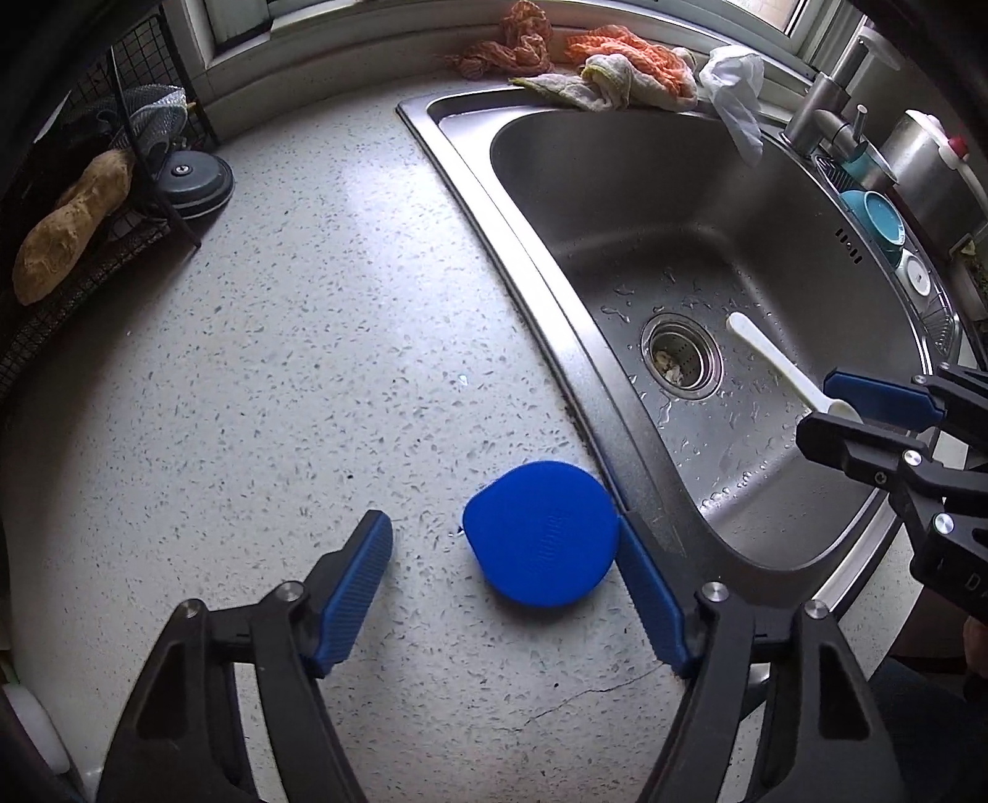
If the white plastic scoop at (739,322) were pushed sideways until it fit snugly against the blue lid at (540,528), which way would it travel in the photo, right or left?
Left

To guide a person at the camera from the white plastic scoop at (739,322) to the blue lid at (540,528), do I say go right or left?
Left

